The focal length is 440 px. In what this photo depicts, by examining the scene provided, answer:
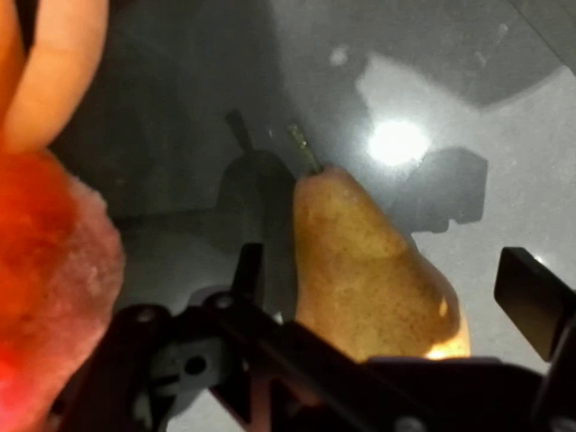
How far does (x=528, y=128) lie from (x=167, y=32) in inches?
6.62

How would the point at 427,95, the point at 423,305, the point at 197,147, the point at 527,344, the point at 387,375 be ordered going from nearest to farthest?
the point at 387,375 < the point at 423,305 < the point at 197,147 < the point at 427,95 < the point at 527,344

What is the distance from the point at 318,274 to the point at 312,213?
20mm

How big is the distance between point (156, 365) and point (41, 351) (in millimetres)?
35

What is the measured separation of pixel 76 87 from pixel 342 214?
8.3 cm

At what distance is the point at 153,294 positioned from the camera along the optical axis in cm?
16.8

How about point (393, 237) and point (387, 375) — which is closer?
point (387, 375)

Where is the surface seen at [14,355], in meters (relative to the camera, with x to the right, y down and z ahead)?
(-0.063, 0.032, 0.103)

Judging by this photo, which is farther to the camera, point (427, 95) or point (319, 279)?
point (427, 95)

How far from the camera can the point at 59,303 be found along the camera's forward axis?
0.369ft

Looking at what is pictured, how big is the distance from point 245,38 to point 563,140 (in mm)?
166

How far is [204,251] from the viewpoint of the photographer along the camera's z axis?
0.560 ft

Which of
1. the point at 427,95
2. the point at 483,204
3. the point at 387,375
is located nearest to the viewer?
the point at 387,375

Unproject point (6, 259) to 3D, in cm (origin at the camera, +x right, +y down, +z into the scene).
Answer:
(-6.2, 1.0, 9.9)

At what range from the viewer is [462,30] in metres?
0.186

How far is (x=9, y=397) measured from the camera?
0.103m

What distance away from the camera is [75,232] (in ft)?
0.377

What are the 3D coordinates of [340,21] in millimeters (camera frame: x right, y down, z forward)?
(20, -75, 169)

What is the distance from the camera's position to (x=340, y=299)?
0.139m

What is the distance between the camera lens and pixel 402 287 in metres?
0.138

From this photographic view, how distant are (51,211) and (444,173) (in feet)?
0.515

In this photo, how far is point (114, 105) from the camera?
0.493ft
